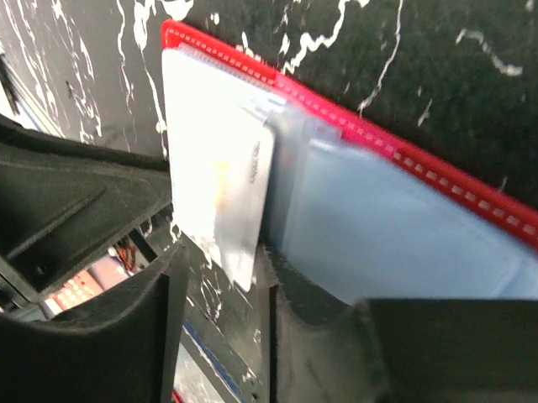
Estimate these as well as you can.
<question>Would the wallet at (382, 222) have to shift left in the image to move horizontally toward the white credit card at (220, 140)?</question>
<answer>yes</answer>
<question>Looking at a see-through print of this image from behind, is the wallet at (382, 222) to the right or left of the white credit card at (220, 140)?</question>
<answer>left</answer>
